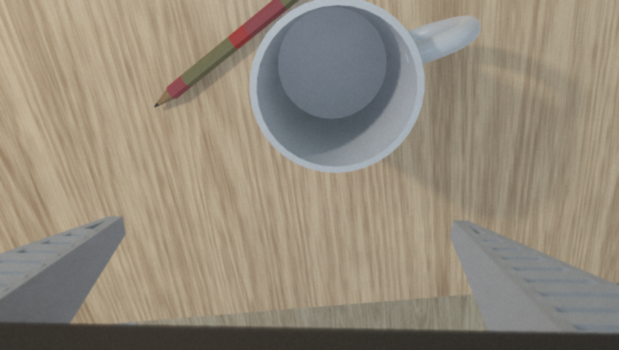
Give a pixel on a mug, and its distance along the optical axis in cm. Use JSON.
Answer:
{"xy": [345, 81], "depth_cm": 25.6}

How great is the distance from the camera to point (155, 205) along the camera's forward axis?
29.8 centimetres

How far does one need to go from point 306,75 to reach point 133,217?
16.7cm

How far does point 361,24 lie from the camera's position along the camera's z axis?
24.3 cm

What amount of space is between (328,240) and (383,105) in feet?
0.396

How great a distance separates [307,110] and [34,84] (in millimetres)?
181

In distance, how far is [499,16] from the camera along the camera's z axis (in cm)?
24.3

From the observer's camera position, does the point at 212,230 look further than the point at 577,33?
Yes

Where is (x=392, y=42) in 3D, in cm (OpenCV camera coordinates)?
(4.2, -6.7, 20.5)

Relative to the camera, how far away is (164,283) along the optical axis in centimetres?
32.4

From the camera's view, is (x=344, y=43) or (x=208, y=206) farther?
(x=208, y=206)

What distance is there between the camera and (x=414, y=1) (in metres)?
0.241

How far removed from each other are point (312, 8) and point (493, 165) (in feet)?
0.600

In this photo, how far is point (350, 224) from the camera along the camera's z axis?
11.77 inches

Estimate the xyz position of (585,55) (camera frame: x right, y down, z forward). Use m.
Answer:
(0.170, -0.074, 0.249)

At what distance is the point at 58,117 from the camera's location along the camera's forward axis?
27.5cm

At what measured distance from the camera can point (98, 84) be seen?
10.46 inches

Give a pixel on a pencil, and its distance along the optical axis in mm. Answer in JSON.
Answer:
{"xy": [225, 49], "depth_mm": 246}

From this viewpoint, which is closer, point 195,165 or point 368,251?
point 195,165
